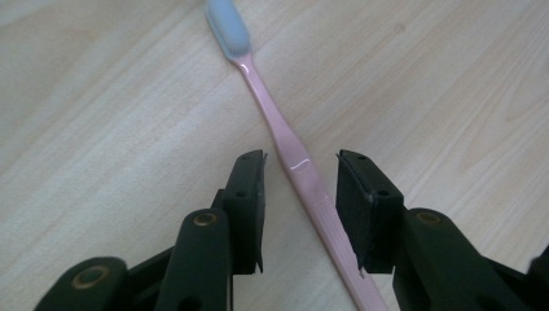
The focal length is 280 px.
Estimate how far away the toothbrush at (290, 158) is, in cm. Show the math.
Physical size: about 1.3 cm
Edge pixels: (281, 163), (306, 150)
Size in the image = sqrt((306 - 281)^2 + (163 - 150)^2) = 28 px
Distance from the camera = focal length * physical size / size in the image = 280 * 1.3 / 28 = 13.0 cm
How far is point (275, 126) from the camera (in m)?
0.132
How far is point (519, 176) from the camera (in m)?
0.159
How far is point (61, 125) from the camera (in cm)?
11.5
